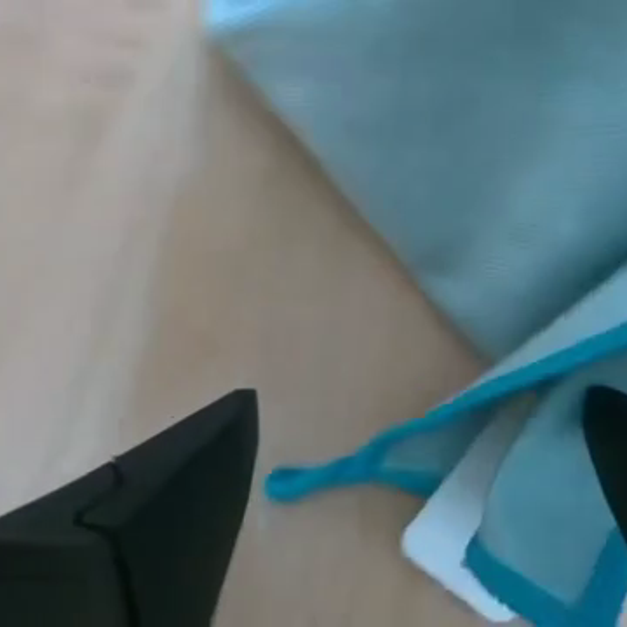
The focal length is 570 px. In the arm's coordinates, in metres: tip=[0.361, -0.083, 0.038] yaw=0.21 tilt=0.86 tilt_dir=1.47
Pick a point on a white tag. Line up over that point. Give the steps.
White tag: pixel (443, 528)
Spot straight below the gripper: (358, 463)
Gap right in the picture ≈ 0.022 m
Gap up in the picture ≈ -0.015 m
Picture right, in the arm's axes = (cos(yaw), sin(yaw)) = (cos(0.21), sin(0.21)) = (0.978, 0.208)
Picture up, in the arm's axes = (-sin(yaw), cos(yaw)) = (-0.208, 0.978)
Move = gap right · picture right + gap up · picture up = 0.022 · (0.978, 0.208) + (-0.015) · (-0.208, 0.978) = (0.025, -0.010) m
Goal = tip + move = (0.361, -0.083) + (0.025, -0.010) = (0.386, -0.093) m
Length of the move = √(0.025² + (-0.010)²) = 0.027 m
Lined up before moving (within 0.02 m)? 0.027 ≥ 0.02, so no
